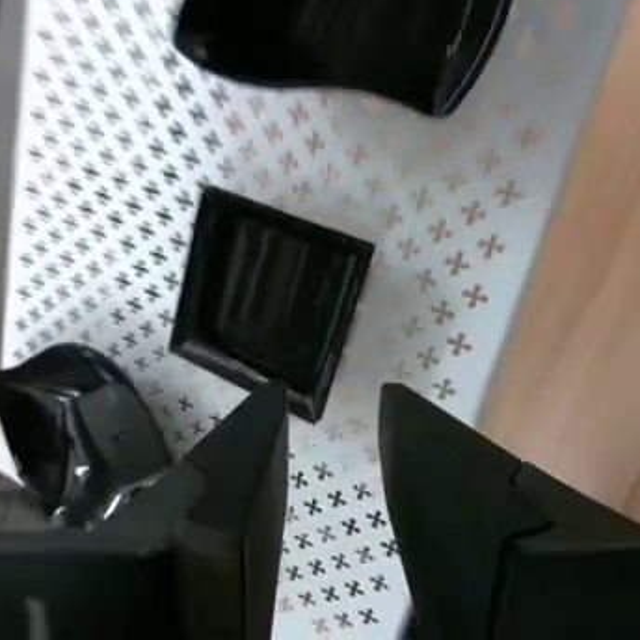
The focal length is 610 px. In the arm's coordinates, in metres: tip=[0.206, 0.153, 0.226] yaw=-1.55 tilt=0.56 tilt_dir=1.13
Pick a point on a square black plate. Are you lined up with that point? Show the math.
Square black plate: at (276, 268)
Where the gripper would land: (461, 343)
Offset right in the image ≈ -0.055 m
Offset up in the image ≈ 0.022 m
Image right, in the arm's axes = (cos(yaw), sin(yaw)) = (cos(-1.55), sin(-1.55)) = (0.021, -1.000)
Image up, in the arm's axes = (-sin(yaw), cos(yaw)) = (1.000, 0.021)
Move = offset right × image right + offset up × image up = -0.055 × (0.021, -1.000) + 0.022 × (1.000, 0.021) = (0.021, 0.055) m
Goal = tip + move = (0.206, 0.153) + (0.021, 0.055) = (0.227, 0.208) m
Distance to move = √(0.021² + 0.055²) = 0.059 m
Lined up (within 0.02 m)? 0.059 ≥ 0.02, so no
